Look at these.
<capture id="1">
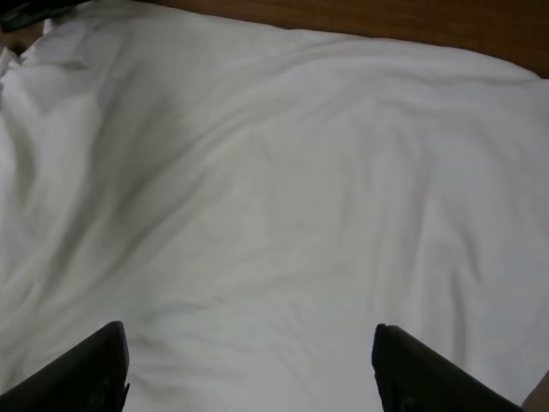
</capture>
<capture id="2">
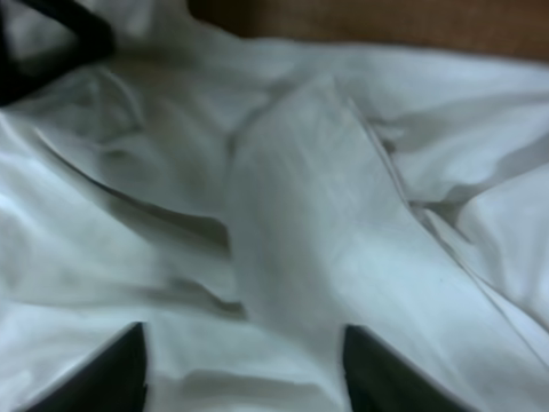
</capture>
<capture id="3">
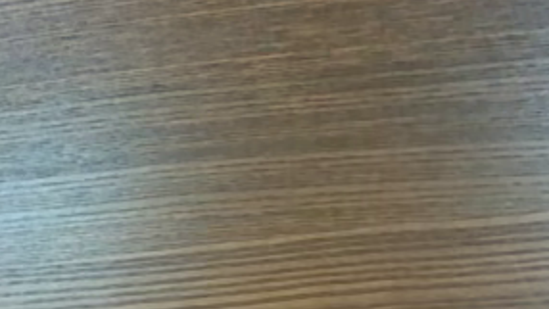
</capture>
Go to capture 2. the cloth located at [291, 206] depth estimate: 6.8 in
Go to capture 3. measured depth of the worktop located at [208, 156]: 7.6 in
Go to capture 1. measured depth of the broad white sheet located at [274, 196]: 13.6 in
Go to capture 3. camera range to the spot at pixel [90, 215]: 8.1 in
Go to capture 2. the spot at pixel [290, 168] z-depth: 6.7 in
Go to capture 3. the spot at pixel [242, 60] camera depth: 6.9 in
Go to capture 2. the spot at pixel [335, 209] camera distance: 6.5 in
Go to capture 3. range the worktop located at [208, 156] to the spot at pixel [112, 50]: 1.7 in
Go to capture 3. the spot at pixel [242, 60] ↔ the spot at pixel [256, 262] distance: 3.0 in
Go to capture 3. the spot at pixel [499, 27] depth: 6.8 in
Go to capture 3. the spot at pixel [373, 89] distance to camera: 7.1 in
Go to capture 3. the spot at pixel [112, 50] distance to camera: 6.8 in
